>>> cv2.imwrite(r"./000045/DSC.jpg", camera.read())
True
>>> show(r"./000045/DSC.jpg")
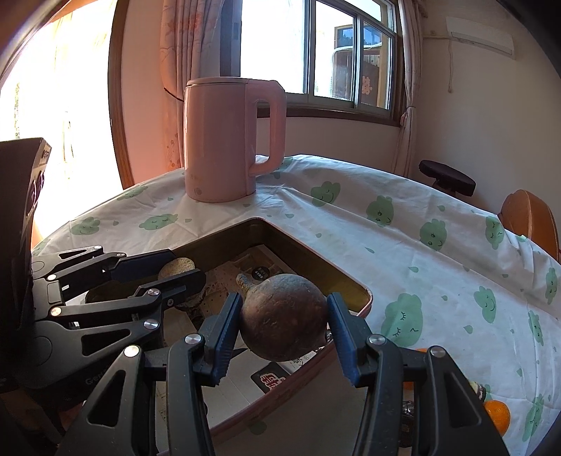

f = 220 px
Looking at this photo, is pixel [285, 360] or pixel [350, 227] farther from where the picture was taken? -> My answer is pixel [350, 227].
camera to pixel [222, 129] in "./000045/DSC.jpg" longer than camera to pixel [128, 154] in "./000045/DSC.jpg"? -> No
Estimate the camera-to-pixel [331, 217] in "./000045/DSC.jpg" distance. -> Maybe 30.8 cm.
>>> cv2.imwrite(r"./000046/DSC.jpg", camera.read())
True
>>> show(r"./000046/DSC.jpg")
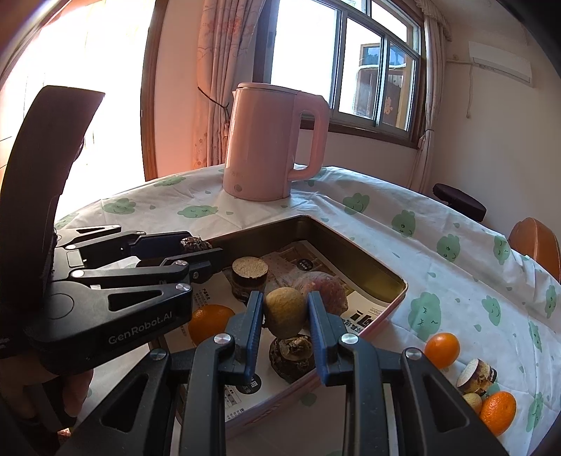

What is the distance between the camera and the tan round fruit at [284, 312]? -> Roughly 10.7 cm from the viewpoint.
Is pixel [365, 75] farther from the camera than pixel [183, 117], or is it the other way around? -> Pixel [365, 75], by depth.
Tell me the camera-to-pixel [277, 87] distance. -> 28.4 cm from the camera.
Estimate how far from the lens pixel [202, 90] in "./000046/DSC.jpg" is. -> I'd say 72.1 cm.
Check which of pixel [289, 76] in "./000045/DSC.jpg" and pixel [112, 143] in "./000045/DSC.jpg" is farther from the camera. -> My answer is pixel [289, 76] in "./000045/DSC.jpg".
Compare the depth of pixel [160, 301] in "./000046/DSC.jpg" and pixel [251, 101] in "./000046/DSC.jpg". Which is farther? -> I'd go with pixel [251, 101] in "./000046/DSC.jpg".
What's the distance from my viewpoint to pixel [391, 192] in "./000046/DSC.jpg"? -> Its depth is about 35.7 cm.
